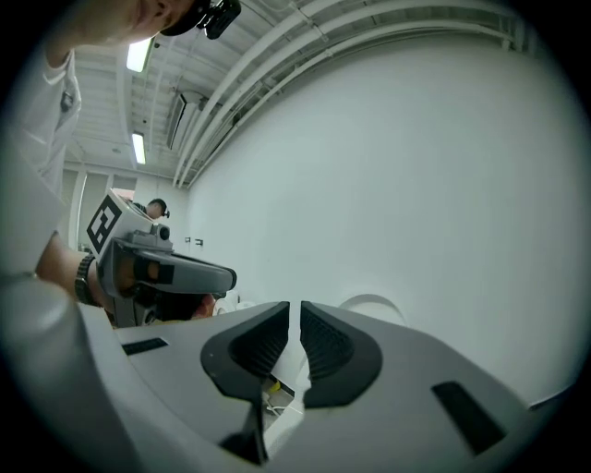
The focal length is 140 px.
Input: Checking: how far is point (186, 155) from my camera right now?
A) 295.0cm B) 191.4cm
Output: B) 191.4cm
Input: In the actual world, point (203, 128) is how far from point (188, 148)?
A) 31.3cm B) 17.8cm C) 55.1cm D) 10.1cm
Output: C) 55.1cm
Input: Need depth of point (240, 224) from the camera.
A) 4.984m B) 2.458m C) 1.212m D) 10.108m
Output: C) 1.212m
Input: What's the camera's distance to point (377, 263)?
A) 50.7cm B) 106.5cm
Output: A) 50.7cm
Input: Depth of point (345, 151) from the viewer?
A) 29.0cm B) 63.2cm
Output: B) 63.2cm
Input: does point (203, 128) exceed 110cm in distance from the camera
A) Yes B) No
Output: A) Yes
